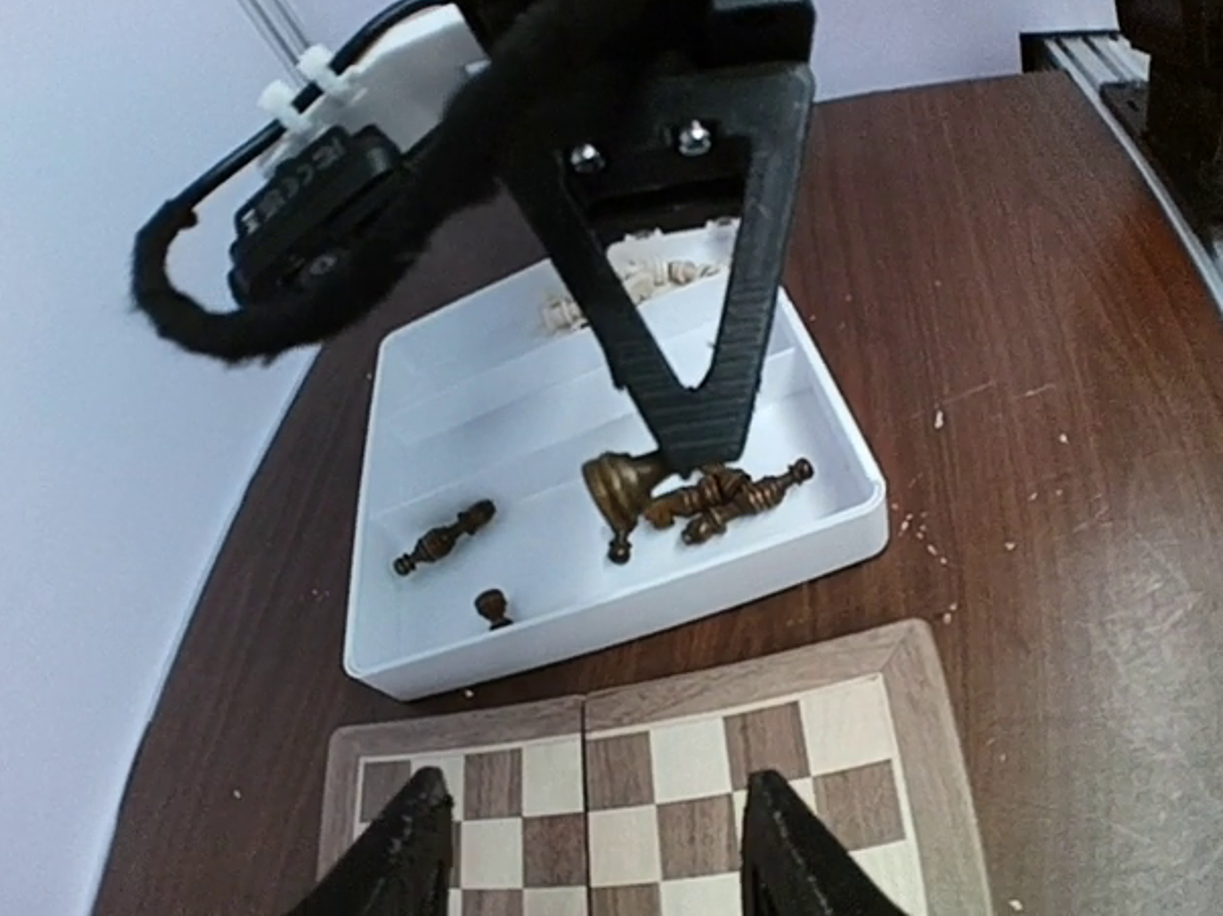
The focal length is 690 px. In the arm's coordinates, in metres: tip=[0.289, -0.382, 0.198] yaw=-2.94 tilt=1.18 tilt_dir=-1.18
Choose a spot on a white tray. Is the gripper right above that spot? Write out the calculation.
White tray: pixel (494, 407)
Spot straight below the gripper: (798, 878)
Error right in the picture ≈ -0.152 m
Error up in the picture ≈ 0.291 m
Picture right, in the arm's axes = (cos(yaw), sin(yaw)) = (cos(-2.94), sin(-2.94)) = (-0.980, -0.200)
Picture up, in the arm's axes = (-sin(yaw), cos(yaw)) = (0.200, -0.980)
Move = error right × picture right + error up × picture up = -0.152 × (-0.980, -0.200) + 0.291 × (0.200, -0.980) = (0.207, -0.255) m
Goal = tip + move = (0.289, -0.382) + (0.207, -0.255) = (0.496, -0.637) m
Length of the move = √(0.207² + (-0.255)²) = 0.328 m
Lined up (within 0.02 m)? 0.328 ≥ 0.02, so no
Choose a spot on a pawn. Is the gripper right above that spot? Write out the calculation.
Pawn: pixel (488, 602)
Spot straight below the gripper: (798, 878)
Error right in the picture ≈ -0.135 m
Error up in the picture ≈ 0.142 m
Picture right, in the arm's axes = (cos(yaw), sin(yaw)) = (cos(-2.94), sin(-2.94)) = (-0.980, -0.200)
Picture up, in the arm's axes = (-sin(yaw), cos(yaw)) = (0.200, -0.980)
Move = error right × picture right + error up × picture up = -0.135 × (-0.980, -0.200) + 0.142 × (0.200, -0.980) = (0.161, -0.112) m
Goal = tip + move = (0.289, -0.382) + (0.161, -0.112) = (0.450, -0.494) m
Length of the move = √(0.161² + (-0.112)²) = 0.196 m
Lined up (within 0.02 m)? 0.196 ≥ 0.02, so no
